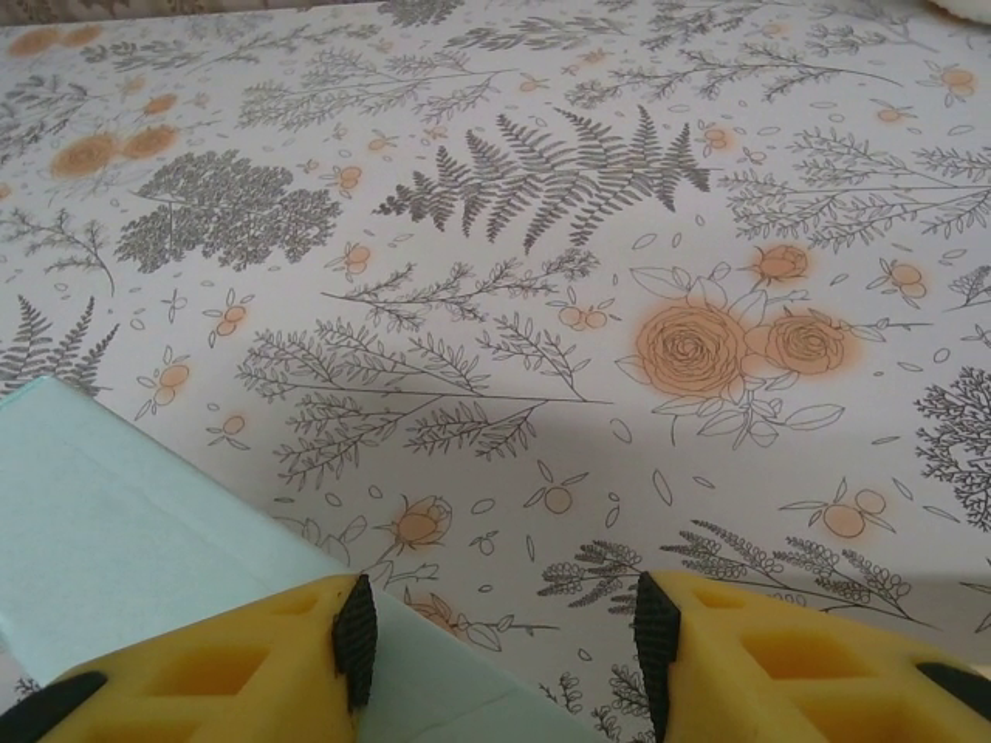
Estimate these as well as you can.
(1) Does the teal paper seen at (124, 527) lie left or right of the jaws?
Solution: I'm going with left.
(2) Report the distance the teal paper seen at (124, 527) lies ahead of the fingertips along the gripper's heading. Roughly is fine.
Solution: I'd say 2 centimeters.
